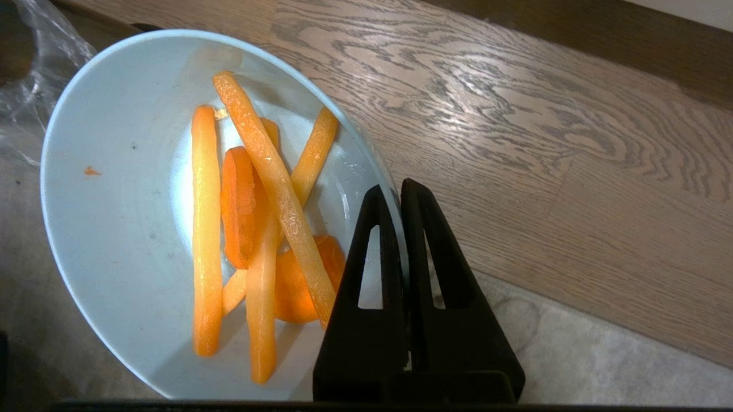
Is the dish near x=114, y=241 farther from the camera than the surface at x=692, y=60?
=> no
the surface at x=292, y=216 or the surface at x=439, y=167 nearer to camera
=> the surface at x=292, y=216
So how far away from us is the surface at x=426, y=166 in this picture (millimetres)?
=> 703 mm
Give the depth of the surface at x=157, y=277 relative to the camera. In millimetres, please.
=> 147 mm
